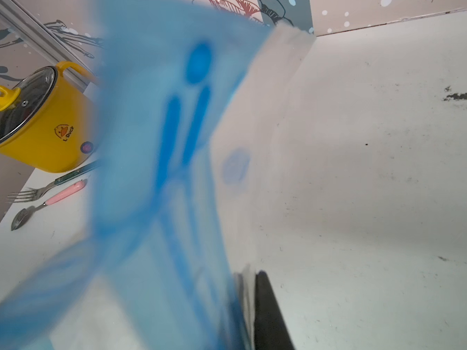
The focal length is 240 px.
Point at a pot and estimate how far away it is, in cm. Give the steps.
Pixel: (41, 138)
Edges: (27, 164), (57, 64)
Apparent span = √((57 − 27)² + (164 − 64)²) = 104 px
Actual span ≈ 18.0 cm
Depth = focal length × actual span / apparent span = 240 × 18.0 / 104 = 41.5 cm
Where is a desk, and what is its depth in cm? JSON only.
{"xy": [422, 233], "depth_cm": 22.4}
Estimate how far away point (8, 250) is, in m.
0.431
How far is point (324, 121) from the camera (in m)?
0.321
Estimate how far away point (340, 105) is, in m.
0.324
